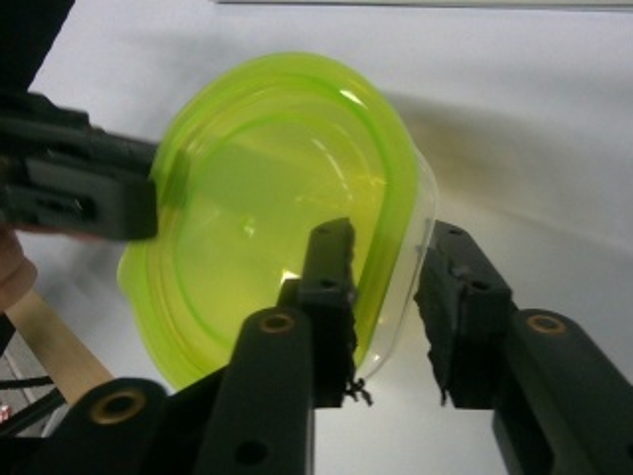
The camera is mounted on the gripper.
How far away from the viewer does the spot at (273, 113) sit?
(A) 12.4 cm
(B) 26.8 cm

A

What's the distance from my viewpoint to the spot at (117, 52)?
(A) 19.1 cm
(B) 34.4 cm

B

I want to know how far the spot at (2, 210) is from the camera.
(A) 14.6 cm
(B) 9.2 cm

A

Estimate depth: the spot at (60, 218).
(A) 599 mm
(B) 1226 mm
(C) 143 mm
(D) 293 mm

C

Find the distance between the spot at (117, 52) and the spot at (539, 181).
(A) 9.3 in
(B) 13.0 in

B

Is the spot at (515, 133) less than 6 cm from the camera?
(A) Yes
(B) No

B

